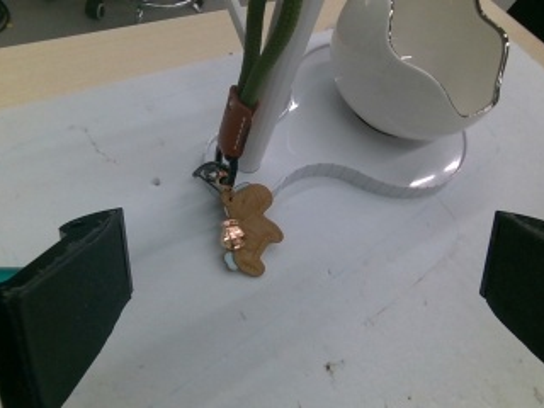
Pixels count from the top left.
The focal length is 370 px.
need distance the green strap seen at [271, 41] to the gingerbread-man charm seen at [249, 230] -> 11.3cm
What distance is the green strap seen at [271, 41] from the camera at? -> 15.6cm
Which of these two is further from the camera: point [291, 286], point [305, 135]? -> point [305, 135]
